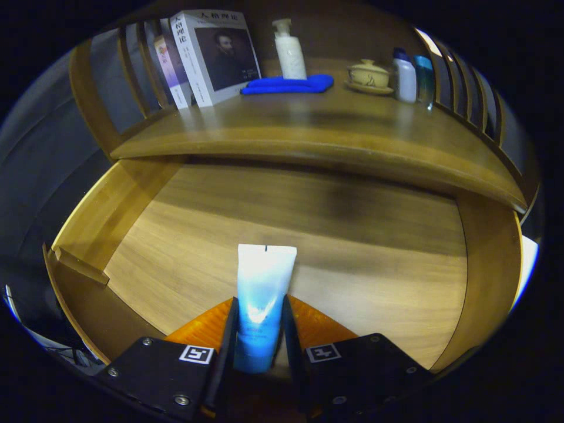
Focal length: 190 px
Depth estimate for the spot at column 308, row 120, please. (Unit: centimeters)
15.5 cm
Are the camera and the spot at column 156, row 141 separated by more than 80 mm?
yes
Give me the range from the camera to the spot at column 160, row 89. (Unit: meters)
0.235 m
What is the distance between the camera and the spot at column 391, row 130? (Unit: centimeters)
13.7 cm
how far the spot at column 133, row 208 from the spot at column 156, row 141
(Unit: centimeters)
13.8 cm
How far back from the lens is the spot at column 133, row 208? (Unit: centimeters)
23.7 cm
